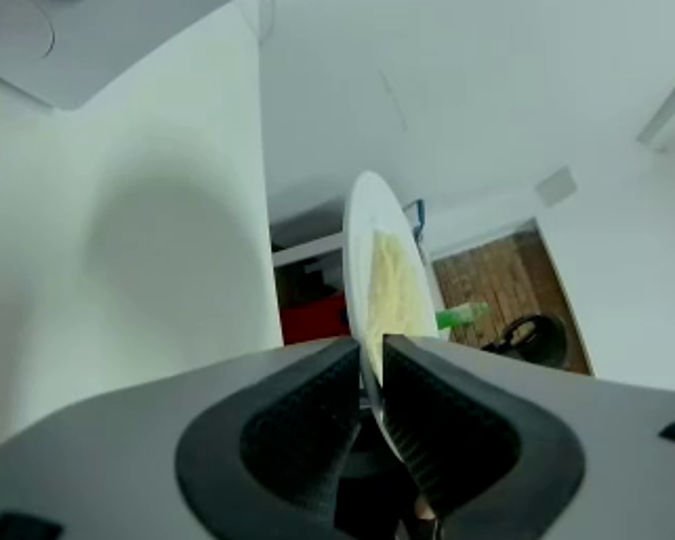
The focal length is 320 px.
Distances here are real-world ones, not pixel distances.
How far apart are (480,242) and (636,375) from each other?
1.220 m

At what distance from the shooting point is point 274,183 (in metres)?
1.043

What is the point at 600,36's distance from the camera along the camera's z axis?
0.551m

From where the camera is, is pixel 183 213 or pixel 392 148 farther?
pixel 392 148

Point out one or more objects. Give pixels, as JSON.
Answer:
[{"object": "plate", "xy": [364, 230]}]

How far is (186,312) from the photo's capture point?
0.687 ft

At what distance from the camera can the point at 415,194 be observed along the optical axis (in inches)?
53.45

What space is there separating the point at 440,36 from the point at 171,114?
615mm

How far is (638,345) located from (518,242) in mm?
940

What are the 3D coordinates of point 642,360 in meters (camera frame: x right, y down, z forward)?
(1.668, 0.635, 1.389)

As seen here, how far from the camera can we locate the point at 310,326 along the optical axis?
59.25 inches

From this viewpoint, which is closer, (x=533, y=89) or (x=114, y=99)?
(x=114, y=99)

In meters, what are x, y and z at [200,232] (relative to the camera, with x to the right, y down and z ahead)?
(-0.106, -0.026, 0.242)

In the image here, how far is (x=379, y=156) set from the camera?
999 millimetres

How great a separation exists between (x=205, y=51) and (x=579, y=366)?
213.2 cm

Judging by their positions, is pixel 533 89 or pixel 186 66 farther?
pixel 533 89

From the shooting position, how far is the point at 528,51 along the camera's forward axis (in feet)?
1.975

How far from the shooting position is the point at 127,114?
0.186 metres
